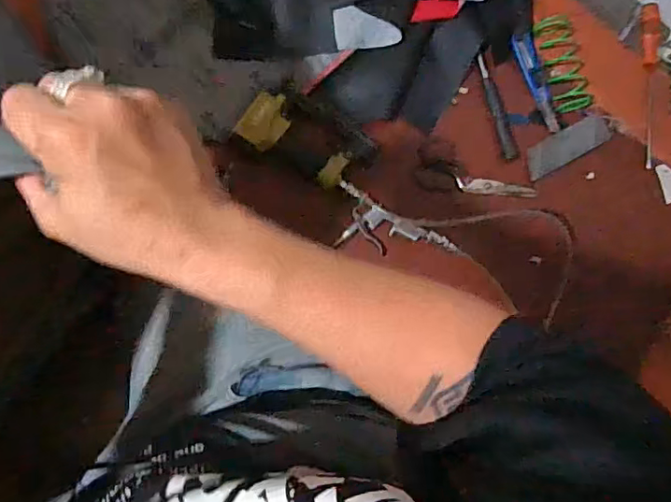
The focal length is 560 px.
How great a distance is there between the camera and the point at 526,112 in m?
0.849

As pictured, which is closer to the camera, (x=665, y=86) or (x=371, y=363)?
(x=371, y=363)

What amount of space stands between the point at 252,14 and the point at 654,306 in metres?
0.752

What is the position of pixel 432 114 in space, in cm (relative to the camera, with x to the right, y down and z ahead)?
(15.0, -21.0, 84.6)

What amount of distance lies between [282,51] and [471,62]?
28.9cm

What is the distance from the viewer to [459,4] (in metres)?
0.816

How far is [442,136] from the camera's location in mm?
850

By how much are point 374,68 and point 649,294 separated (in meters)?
0.544

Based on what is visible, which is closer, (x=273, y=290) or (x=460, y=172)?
(x=273, y=290)

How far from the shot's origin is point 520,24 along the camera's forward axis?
84.7 centimetres

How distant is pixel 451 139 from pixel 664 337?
0.431m

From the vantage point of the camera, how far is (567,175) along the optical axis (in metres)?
0.857

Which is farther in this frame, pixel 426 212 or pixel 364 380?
pixel 426 212

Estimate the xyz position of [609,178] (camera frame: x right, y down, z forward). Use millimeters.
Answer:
(433, -115, 854)

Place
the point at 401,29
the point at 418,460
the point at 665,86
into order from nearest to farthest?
the point at 418,460 < the point at 401,29 < the point at 665,86

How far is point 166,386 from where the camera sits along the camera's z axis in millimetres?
572

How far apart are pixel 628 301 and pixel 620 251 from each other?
7.7 cm

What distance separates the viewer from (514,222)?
834mm

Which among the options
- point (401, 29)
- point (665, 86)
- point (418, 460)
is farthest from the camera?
point (665, 86)

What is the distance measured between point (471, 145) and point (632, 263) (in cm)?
31.2

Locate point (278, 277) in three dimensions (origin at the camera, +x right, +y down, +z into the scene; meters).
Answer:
(-0.031, 0.014, 0.308)

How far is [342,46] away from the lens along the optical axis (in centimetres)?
82.1

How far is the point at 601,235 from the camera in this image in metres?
0.839
